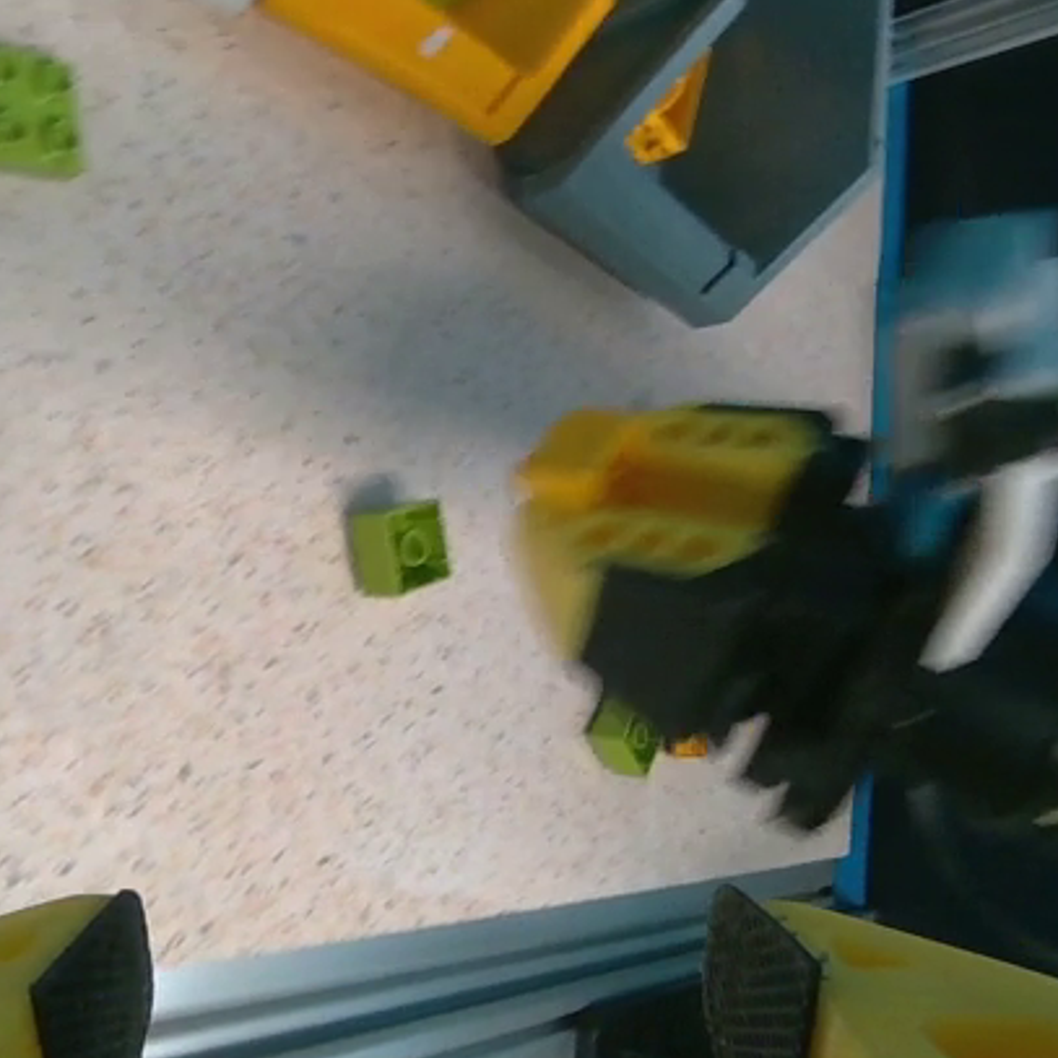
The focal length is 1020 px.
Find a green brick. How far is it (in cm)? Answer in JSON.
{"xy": [401, 557], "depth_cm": 37.5}
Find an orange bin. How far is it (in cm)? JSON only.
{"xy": [482, 55], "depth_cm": 37.3}
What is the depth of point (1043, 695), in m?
0.214
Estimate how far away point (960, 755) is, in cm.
22.4
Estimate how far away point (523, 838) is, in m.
0.465
